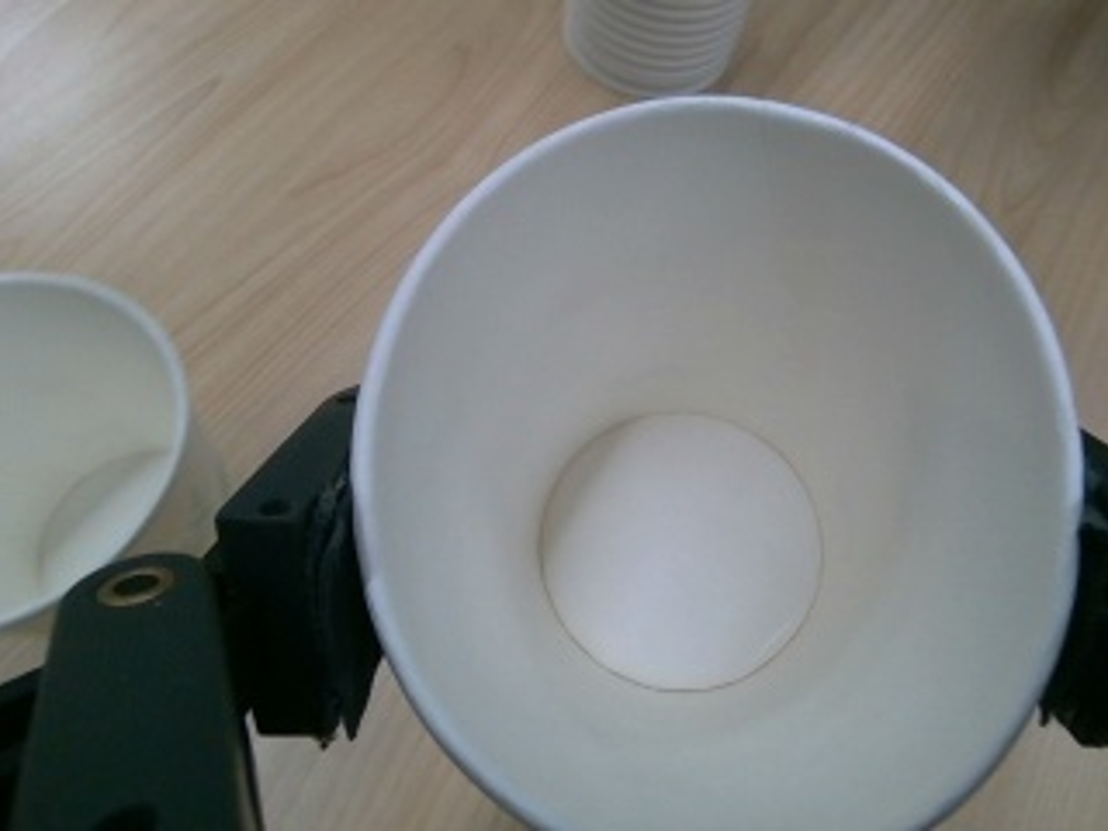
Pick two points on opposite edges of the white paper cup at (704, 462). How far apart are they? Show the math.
Real span ≈ 6.8 cm
Edge pixels: (354, 462), (1078, 462)
Span in the image = 1078 − 354 = 724 px
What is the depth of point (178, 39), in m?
0.29
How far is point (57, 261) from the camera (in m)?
0.24
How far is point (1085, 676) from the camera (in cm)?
7.0
